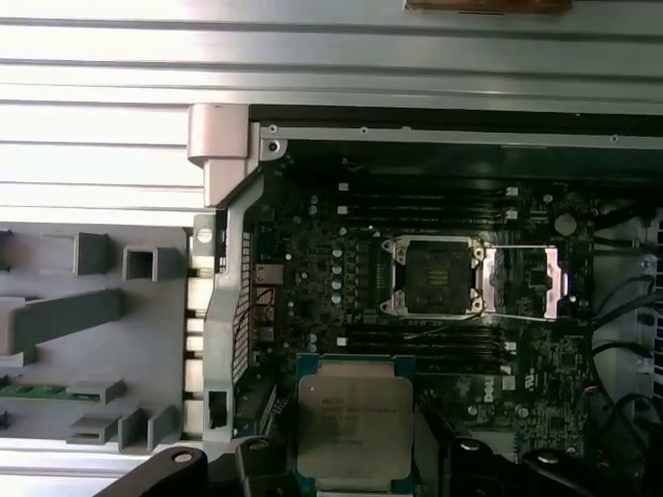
Please determine how far apart the green memory stick at pixel 32,391 and point 198,52 are. Answer in a sentence.
The green memory stick at pixel 32,391 and point 198,52 sit about 0.354 m from each other.
i need the depth for the cpu at pixel 354,420
Answer in a sentence.
Relative to the camera, the cpu at pixel 354,420 sits at a depth of 0.151 m.
Please tell me the depth of the green memory stick at pixel 32,391 as seen from the camera. Answer in a sentence.
The distance between the lens and the green memory stick at pixel 32,391 is 0.372 m.
Tell me the distance between the camera and point 612,38. Tell me briefly.
The range from the camera to point 612,38 is 0.391 m.
how far between the cpu at pixel 354,420 and point 51,211
Answer in a sentence.
Measured point to point, the cpu at pixel 354,420 and point 51,211 are 0.388 m apart.
